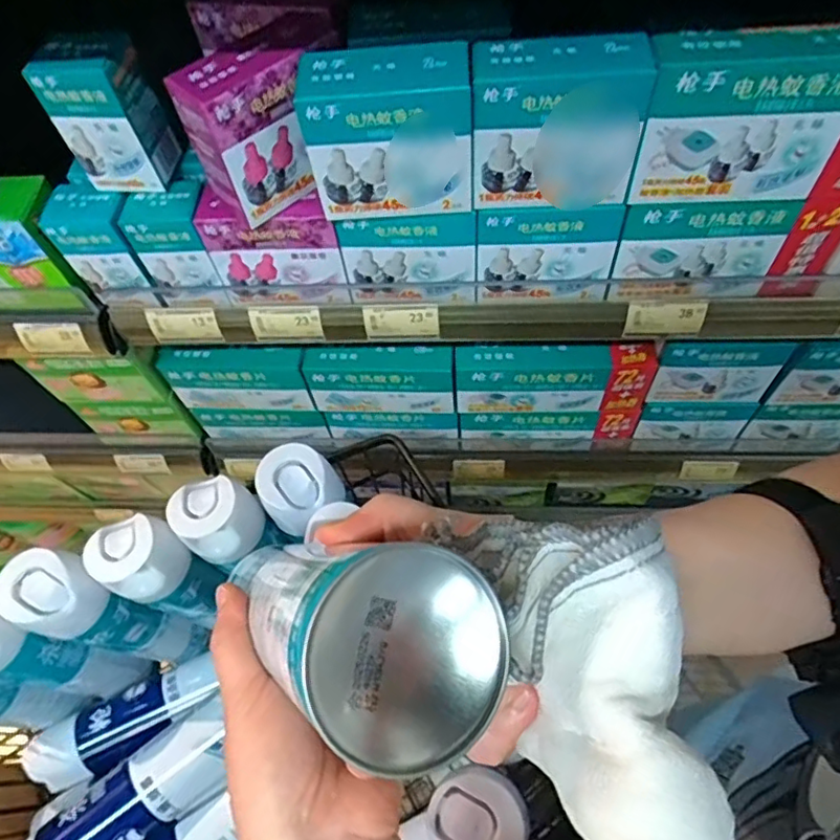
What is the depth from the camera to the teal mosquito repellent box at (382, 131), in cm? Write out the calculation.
Opposite edges: (382, 46), (382, 217)
Real size parallel to the image plane: about 11.9 cm
Size in the image = 217 - 46 = 171 px
Focal length: about 610 px
Depth = focal length * real size / size in the image = 610 * 11.9 / 171 = 42.5 cm
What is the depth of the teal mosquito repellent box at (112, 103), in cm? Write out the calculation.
Opposite edges: (62, 34), (160, 191)
Real size parallel to the image plane: about 14.1 cm
Size in the image = sqrt((160 - 62)^2 + (191 - 34)^2) = 185 px
Depth = focal length * real size / size in the image = 610 * 14.1 / 185 = 46.5 cm
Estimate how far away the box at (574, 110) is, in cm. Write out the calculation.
Opposite edges: (472, 107), (649, 107)
Real size parallel to the image plane: about 12.2 cm
Size in the image = 649 - 472 = 177 px
Depth = focal length * real size / size in the image = 610 * 12.2 / 177 = 42.0 cm
